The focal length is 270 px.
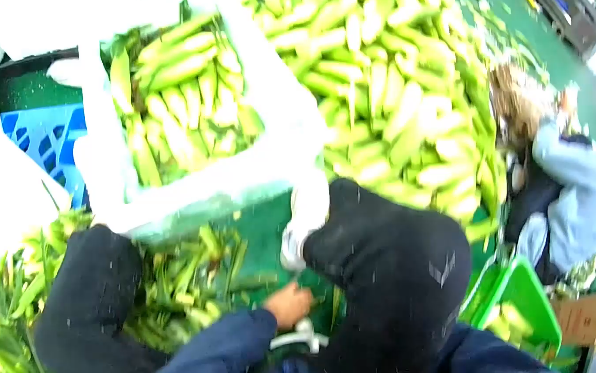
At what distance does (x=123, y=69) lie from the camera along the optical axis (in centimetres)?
56.5

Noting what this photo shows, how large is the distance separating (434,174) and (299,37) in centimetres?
59.2

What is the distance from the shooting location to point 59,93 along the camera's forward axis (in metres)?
0.72

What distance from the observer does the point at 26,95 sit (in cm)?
69.4

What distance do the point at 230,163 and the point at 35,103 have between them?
98.6cm

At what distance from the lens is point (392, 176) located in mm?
743

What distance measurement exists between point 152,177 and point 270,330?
0.45m

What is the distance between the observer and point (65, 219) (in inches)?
19.17

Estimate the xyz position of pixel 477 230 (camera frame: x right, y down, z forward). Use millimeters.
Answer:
(705, 180, 875)

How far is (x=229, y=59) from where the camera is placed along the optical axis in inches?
26.60

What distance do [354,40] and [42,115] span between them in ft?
3.45

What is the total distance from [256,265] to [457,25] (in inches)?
41.55

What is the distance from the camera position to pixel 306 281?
0.73m

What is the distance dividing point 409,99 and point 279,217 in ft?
1.64

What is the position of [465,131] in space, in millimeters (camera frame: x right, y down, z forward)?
(579, -172, 781)

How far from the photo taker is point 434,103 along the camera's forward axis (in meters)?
0.70

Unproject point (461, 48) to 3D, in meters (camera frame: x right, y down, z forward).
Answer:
(0.614, -0.476, 0.754)

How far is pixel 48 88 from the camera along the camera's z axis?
717 mm
